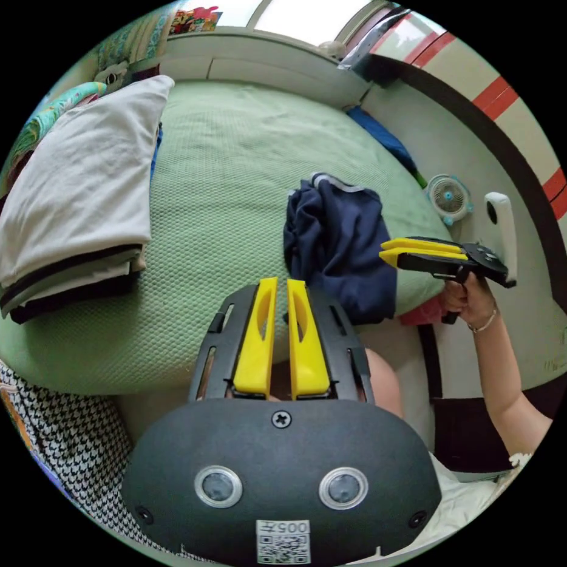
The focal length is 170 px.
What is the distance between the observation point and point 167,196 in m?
0.241

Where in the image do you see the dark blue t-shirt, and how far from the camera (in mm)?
(340,250), 309 mm

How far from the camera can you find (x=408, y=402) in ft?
3.282

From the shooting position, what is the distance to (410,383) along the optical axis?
1055mm

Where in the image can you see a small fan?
(449, 198)

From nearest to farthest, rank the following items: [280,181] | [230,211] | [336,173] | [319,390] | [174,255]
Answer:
[319,390], [174,255], [230,211], [280,181], [336,173]

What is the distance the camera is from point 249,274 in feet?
0.873

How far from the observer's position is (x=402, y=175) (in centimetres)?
75.1

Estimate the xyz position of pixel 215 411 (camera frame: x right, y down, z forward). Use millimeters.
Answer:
(-24, 44, 46)

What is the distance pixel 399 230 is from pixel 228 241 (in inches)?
20.78

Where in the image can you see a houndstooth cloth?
(64, 431)

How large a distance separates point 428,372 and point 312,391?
1902 millimetres

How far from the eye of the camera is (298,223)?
29.4 cm

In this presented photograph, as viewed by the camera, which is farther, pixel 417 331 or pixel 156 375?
pixel 417 331

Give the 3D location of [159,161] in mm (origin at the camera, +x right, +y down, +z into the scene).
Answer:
(-262, -262, 250)

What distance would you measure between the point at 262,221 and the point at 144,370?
31.8 centimetres

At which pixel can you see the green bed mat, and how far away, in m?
(234, 176), 0.310 m

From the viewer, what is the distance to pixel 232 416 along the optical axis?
0.148ft

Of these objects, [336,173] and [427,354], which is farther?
[427,354]

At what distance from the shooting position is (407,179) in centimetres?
77.9

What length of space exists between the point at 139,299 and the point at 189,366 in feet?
0.399
